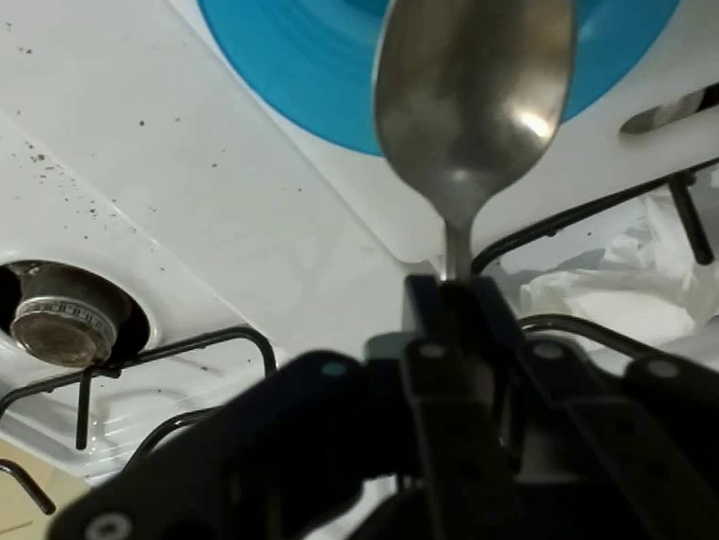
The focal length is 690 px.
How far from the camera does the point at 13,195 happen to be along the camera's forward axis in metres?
0.342

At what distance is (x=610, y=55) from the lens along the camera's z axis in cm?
18.2

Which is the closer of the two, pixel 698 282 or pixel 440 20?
pixel 440 20

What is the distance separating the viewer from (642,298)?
0.306 m

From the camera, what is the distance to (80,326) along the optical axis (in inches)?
15.61

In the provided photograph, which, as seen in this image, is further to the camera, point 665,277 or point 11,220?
point 11,220

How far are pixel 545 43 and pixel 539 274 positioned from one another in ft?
0.717

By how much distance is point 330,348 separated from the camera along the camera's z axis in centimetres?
38.6

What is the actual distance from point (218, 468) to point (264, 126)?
196 millimetres

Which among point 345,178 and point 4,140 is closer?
point 345,178

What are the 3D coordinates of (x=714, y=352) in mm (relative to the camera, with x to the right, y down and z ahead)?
(167, 39, 337)

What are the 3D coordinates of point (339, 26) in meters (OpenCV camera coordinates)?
(-0.006, -0.078, 0.218)

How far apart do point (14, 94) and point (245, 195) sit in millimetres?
101

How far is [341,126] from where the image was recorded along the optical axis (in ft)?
0.676

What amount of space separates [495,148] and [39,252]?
0.300m

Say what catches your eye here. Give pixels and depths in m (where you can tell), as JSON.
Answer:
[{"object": "blue bowl", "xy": [297, 40], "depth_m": 0.206}, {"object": "black grate", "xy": [567, 220]}, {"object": "spoon", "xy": [479, 50], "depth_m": 0.152}]

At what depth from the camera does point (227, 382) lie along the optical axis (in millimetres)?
465

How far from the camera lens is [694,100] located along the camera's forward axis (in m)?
0.259
